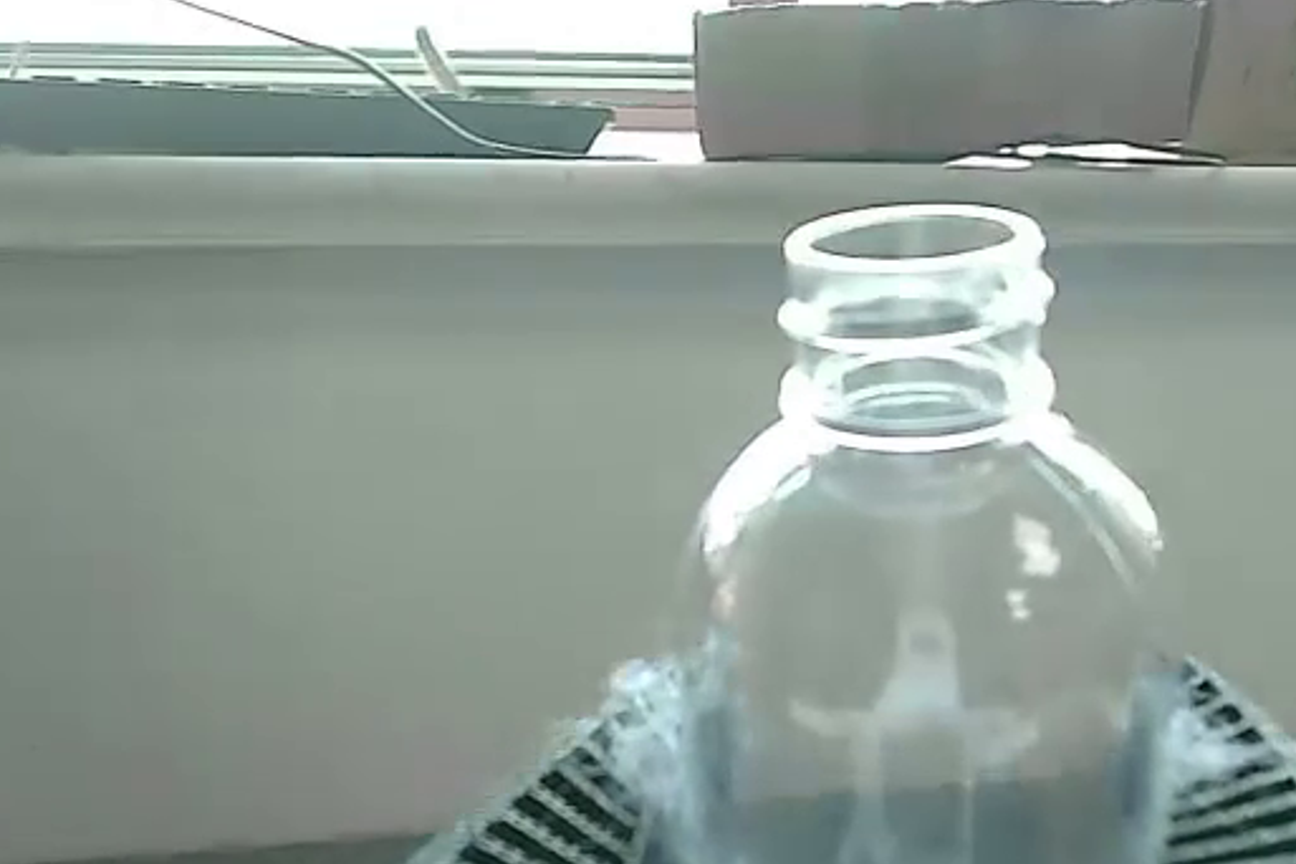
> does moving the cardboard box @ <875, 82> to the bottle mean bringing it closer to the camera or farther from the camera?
closer
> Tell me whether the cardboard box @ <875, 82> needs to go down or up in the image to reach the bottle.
down
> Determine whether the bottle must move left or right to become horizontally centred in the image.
left
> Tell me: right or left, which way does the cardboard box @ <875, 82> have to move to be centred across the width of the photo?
left
